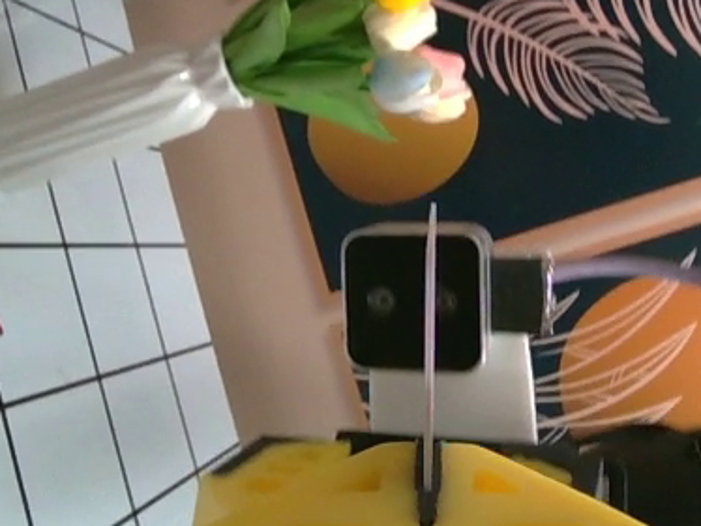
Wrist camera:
Estimate the distance from the camera to the spot at column 432, row 75.
The camera's distance to the spot at column 432, row 75 comes out to 39.3 cm.

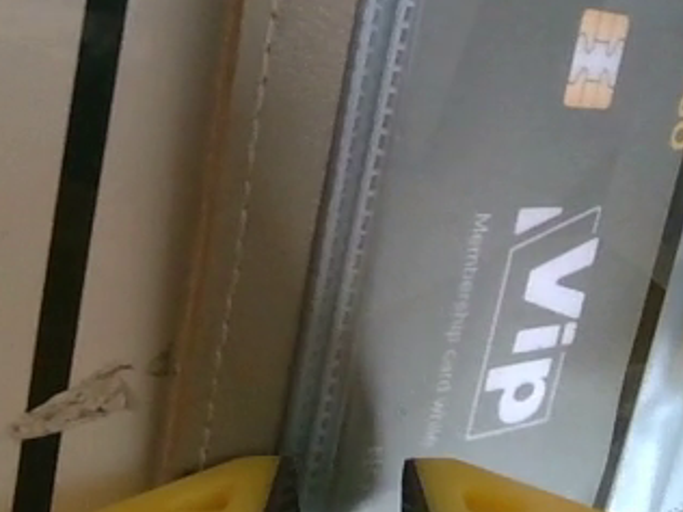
Estimate the distance from the camera to the spot at column 316, row 83.
The camera's distance to the spot at column 316, row 83 comes out to 8.0 cm.

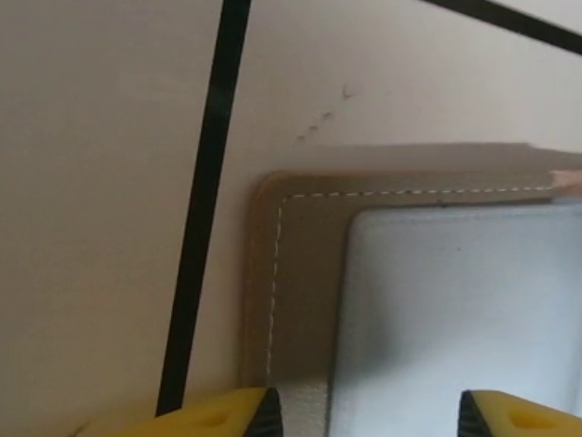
Estimate the distance from the camera to the spot at column 485, row 304.
The camera's distance to the spot at column 485, row 304 comes out to 10.2 cm.

